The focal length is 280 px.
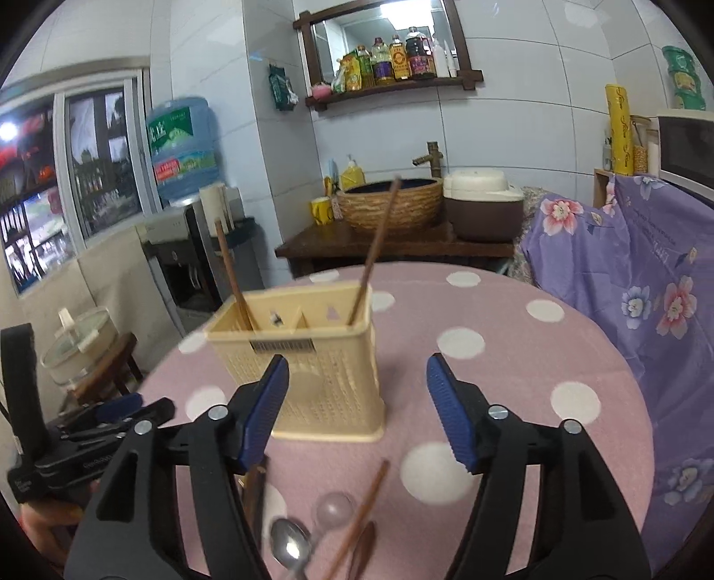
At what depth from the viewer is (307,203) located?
1141 mm

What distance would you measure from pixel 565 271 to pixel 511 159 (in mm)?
605

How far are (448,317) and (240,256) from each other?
33.59 inches

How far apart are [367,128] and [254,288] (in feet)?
2.784

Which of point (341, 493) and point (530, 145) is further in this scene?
point (530, 145)

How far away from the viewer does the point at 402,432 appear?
26.4cm

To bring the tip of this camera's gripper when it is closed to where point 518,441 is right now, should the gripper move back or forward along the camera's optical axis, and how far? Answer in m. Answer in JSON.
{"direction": "back", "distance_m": 0.070}

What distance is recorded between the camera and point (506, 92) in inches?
30.41

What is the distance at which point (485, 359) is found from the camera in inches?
13.07

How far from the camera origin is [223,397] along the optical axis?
0.340 metres

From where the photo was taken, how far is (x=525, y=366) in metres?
0.303

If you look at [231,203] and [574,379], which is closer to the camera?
[574,379]

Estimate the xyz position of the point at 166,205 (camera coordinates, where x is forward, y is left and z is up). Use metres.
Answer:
(0.967, 0.849, 0.366)

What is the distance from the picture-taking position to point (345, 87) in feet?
3.008

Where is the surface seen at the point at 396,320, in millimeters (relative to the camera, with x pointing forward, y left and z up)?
(453, -64, -54)

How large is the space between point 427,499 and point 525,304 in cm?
36.7

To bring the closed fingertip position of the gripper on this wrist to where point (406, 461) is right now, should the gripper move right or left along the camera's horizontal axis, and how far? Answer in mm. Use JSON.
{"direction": "right", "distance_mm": 48}

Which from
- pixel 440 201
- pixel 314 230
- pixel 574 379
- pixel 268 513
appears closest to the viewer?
pixel 268 513

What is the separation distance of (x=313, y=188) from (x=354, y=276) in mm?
716

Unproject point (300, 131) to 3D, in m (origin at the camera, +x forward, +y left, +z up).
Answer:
(1.047, 0.248, 0.687)

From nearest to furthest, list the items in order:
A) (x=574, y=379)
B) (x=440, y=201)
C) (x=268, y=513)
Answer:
(x=268, y=513)
(x=574, y=379)
(x=440, y=201)

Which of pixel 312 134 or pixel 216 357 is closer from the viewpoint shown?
pixel 216 357

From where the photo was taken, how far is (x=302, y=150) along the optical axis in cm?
107.2

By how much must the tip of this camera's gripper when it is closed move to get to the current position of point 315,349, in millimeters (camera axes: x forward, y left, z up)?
(68, 32, -8)

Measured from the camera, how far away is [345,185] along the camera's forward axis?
3.759 ft

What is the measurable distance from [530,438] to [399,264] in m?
0.597

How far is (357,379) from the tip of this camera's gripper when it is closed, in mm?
90
